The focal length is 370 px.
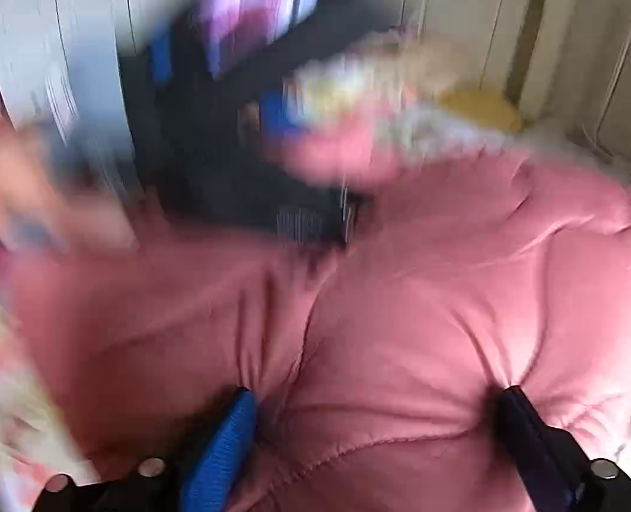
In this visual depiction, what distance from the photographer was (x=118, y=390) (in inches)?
4.10

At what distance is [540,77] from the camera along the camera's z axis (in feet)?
2.549

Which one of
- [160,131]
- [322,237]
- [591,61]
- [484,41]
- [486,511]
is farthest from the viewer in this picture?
[484,41]

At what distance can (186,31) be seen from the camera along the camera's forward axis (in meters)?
0.091

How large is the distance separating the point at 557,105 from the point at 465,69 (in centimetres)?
28.3

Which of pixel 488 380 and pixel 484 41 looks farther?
pixel 484 41

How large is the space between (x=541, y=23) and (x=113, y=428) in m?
1.106

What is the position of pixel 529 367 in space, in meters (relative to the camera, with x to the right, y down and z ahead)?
(0.072, 0.037, 0.104)

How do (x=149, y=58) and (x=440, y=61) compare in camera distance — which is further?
(x=440, y=61)

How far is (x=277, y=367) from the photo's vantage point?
11.3cm

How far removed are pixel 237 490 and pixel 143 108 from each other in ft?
0.359

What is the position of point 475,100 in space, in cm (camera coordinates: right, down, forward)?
(41.2, -43.7, 85.6)

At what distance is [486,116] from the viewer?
2.634 feet

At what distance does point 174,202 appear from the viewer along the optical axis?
11.0cm

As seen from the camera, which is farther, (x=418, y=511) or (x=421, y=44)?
(x=421, y=44)

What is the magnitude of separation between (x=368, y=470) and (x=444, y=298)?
0.060m

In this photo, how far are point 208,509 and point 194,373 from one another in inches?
1.86

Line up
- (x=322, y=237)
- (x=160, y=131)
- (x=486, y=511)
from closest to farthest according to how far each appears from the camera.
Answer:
(x=486, y=511)
(x=160, y=131)
(x=322, y=237)

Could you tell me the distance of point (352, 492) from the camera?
80 mm

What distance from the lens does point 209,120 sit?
0.315 ft

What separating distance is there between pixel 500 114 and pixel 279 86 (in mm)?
931

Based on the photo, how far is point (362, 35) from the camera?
0.092 metres

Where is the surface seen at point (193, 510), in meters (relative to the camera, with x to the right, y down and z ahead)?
(-0.030, 0.054, 0.063)
